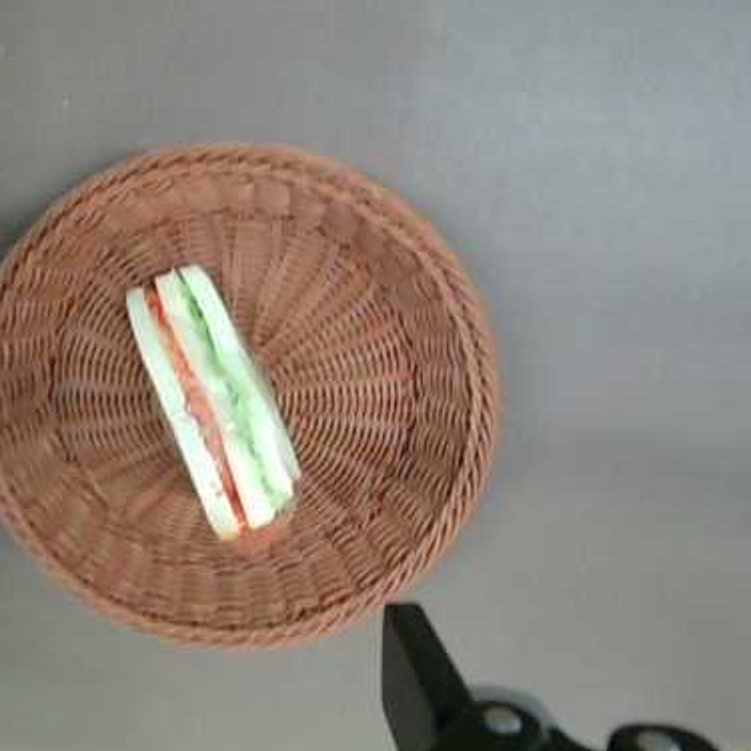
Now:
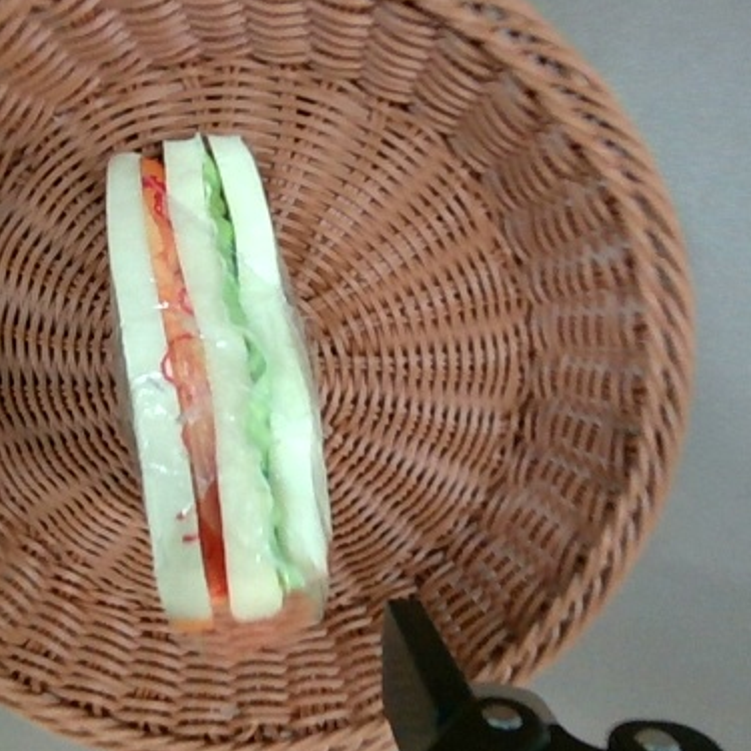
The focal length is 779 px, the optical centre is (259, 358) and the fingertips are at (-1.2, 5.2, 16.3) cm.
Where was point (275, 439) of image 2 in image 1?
[252, 432]
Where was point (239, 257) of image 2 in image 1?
[212, 337]
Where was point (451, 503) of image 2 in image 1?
[386, 445]
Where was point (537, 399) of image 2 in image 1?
[420, 367]
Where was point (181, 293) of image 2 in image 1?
[185, 365]
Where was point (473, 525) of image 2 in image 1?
[405, 455]
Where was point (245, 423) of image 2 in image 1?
[235, 428]
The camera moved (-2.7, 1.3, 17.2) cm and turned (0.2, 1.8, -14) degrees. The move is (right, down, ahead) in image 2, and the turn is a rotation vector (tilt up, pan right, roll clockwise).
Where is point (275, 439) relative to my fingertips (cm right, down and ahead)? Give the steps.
Same point in image 1: (252, 432)
Lens distortion: small
With the camera's turn undone = (252, 432) rotated by (-0.2, -1.8, 14) degrees = (210, 428)
Shift in x = 210 - 275 = -65 px
Pixels from centre = 210 - 259 = -49 px
Depth = (focal length * move right - pixels from centre * move ahead) / shift = (779 * (-2.7) - (-49) * 17.2) / (-65) = (-2103.3 - (-842.8)) / (-65) = -1260.5 / (-65) = 19.4 cm
Right of the camera = (x - centre x) * depth / focal length = (275 - 259) * 19.4 / 779 = 0.4 cm
Down from the camera = (y - centre y) * depth / focal length = (439 - 358) * 19.4 / 779 = 2.0 cm
Offset = (right, down, depth) - fingertips = (0.4, 2.0, 19.4) - (-1.2, 5.2, 16.3) = (1.6, -3.2, 3.1) cm
Between the fingers? no
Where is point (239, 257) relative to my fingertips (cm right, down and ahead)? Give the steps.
Same point in image 1: (212, 337)
Lens distortion: small
With the camera's turn undone = (212, 337) rotated by (-0.2, -1.8, 14) degrees = (194, 326)
Shift in y = 326 - 257 = 69 px
Pixels from centre = 326 - 358 = -32 px
Depth = (focal length * move down - pixels from centre * move ahead) / shift = (779 * 1.3 - (-32) * 17.2) / 69 = (1012.7 - (-550.4)) / 69 = 1563.1 / 69 = 22.7 cm
Right of the camera = (x - centre x) * depth / focal length = (239 - 259) * 22.7 / 779 = -0.6 cm
Down from the camera = (y - centre y) * depth / focal length = (257 - 358) * 22.7 / 779 = -2.9 cm
Offset = (right, down, depth) - fingertips = (-0.6, -2.9, 22.7) - (-1.2, 5.2, 16.3) = (0.6, -8.1, 6.4) cm
Between the fingers? no
